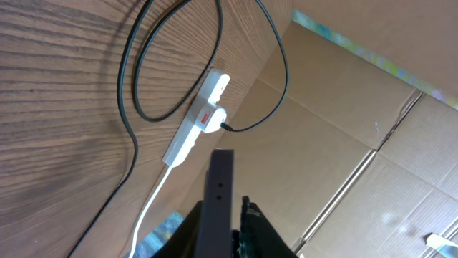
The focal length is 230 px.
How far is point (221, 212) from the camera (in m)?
0.067
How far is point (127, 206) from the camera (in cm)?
42.7
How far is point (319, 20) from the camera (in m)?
0.637
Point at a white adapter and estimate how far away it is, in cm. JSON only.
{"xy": [205, 115], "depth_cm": 40.2}
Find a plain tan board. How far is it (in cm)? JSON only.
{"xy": [340, 86], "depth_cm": 71.0}
